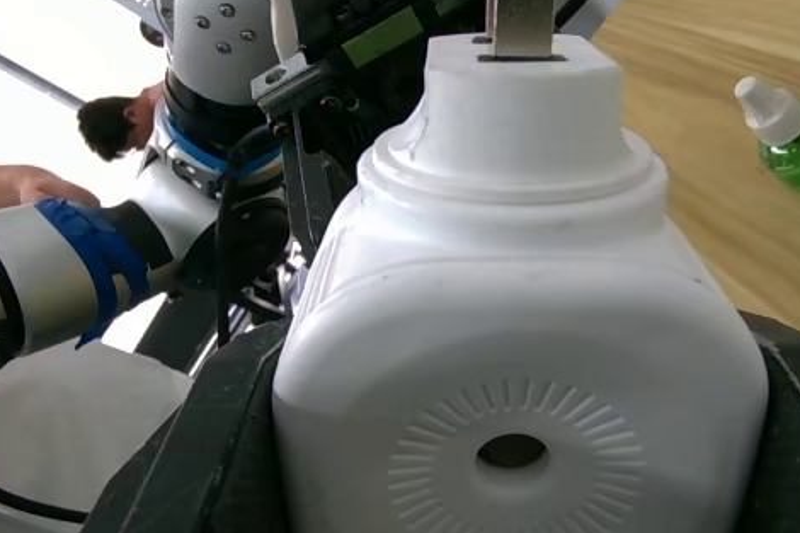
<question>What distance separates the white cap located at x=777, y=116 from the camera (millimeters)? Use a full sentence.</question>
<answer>From where the picture was taken, the white cap located at x=777, y=116 is about 369 millimeters away.</answer>
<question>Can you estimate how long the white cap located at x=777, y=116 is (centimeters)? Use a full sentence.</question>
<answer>Based on the photo, the length of the white cap located at x=777, y=116 is estimated at 4.6 centimeters.</answer>
